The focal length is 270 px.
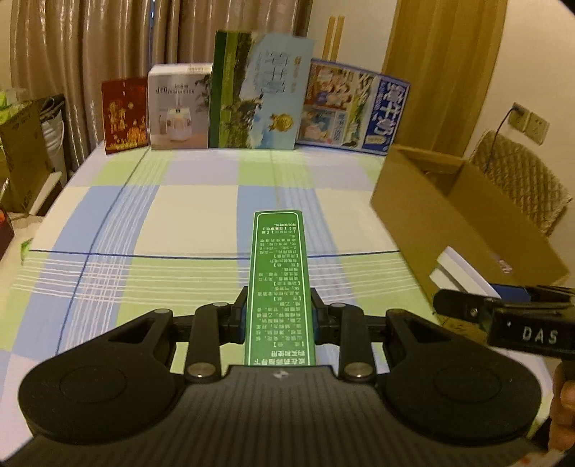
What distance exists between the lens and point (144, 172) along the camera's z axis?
47.5 centimetres

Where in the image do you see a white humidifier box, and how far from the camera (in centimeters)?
(179,107), 49.2 centimeters

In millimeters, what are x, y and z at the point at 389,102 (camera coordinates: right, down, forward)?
(277, -318, 594)

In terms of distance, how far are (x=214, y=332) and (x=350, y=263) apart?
0.319m

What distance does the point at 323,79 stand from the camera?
0.549m

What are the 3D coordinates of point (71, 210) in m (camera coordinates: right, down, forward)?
(-0.363, -0.030, 0.362)

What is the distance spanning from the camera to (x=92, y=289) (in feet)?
0.886

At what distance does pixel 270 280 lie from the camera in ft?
0.416

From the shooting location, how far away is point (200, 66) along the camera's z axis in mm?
477

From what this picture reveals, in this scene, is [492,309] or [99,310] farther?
[99,310]

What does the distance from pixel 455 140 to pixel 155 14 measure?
1.477 metres

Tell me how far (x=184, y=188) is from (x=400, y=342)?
0.445m

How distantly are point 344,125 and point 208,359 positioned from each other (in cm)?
66.3

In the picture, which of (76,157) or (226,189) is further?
(76,157)

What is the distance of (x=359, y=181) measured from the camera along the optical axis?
562mm

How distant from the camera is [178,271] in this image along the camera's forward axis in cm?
32.1

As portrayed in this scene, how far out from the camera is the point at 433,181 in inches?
18.90
